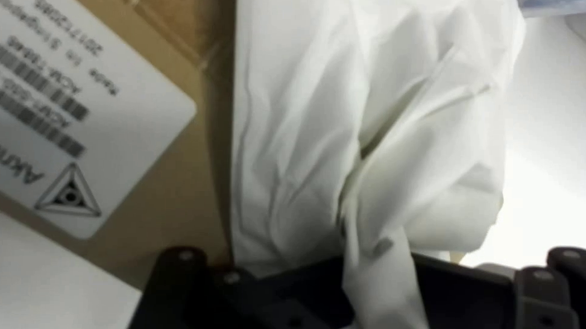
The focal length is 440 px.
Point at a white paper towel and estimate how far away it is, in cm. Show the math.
Pixel: (377, 53)
Edges: (232, 150), (503, 159)
Size in the image = √((503 − 232)² + (159 − 150)²) = 271 px
Actual size ≈ 8.3 cm
Depth = focal length × actual size / size in the image = 440 × 8.3 / 271 = 13.5 cm
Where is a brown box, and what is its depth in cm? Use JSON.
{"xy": [168, 13], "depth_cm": 11.2}
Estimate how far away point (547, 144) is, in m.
0.26
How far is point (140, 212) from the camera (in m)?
0.13
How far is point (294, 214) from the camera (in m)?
0.13
